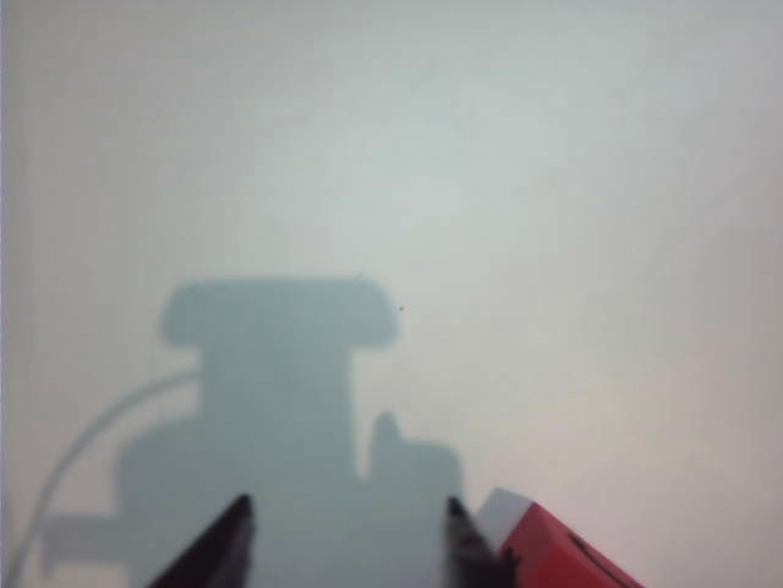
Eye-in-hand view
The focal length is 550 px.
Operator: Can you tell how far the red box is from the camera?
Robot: 15.1 centimetres.
